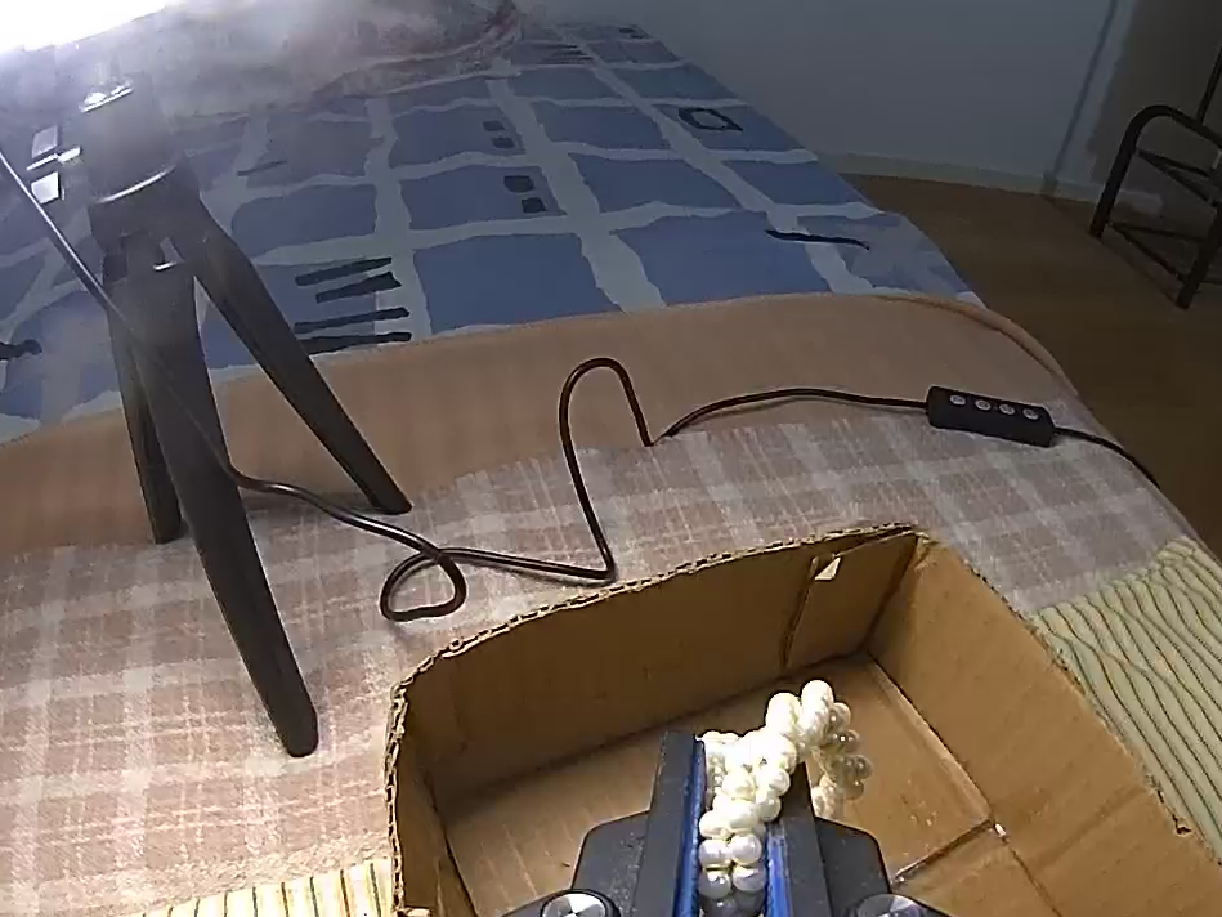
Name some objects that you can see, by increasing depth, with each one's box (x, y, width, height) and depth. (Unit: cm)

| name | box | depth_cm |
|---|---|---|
| black tripod | [79, 80, 330, 677] | 15.2 |
| black inline remote control | [926, 386, 131, 61] | 38.2 |

